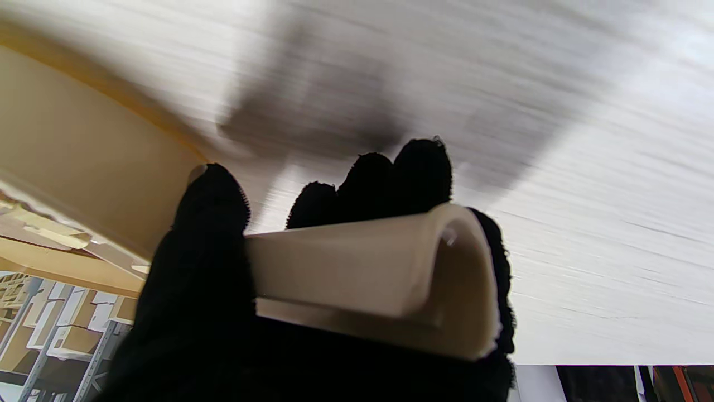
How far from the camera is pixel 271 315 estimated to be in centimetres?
7.3

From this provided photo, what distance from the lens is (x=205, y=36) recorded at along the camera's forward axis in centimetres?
8.5

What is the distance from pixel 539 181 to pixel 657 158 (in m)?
0.03

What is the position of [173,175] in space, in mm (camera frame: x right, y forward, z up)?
(-59, 104, 11)

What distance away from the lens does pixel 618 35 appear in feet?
0.22

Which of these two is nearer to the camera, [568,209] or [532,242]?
[568,209]

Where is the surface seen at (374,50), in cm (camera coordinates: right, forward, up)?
(0.8, 8.0, 4.1)

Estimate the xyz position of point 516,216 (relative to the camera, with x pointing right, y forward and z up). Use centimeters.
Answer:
(7.7, 13.7, -0.4)

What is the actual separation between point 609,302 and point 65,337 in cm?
91.5

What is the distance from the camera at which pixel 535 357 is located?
45.1 cm

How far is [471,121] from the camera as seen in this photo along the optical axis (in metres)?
0.10

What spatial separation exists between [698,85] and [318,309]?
0.345 ft

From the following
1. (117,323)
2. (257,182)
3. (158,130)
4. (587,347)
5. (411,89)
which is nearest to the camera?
(411,89)

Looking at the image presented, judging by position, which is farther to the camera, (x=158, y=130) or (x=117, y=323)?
(x=117, y=323)

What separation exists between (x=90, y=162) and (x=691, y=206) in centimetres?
21.0

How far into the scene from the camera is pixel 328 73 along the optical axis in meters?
0.09

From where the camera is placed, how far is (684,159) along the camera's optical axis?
0.302 feet

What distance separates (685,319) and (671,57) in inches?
9.81

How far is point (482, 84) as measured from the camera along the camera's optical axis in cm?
8.3

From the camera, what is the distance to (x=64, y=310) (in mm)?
659

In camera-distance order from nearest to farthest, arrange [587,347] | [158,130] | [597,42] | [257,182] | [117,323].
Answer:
[597,42]
[158,130]
[257,182]
[587,347]
[117,323]

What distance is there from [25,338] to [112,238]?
830 mm
